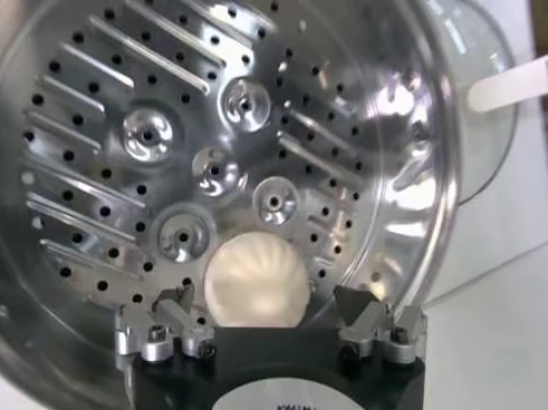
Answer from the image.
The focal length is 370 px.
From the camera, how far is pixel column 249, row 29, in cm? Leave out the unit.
26.0
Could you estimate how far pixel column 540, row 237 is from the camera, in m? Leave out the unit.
0.628
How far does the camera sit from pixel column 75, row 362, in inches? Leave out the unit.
7.6
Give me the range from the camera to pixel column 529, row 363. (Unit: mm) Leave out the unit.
360
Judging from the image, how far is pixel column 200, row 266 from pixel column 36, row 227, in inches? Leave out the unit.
4.3
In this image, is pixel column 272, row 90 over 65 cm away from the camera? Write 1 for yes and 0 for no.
0
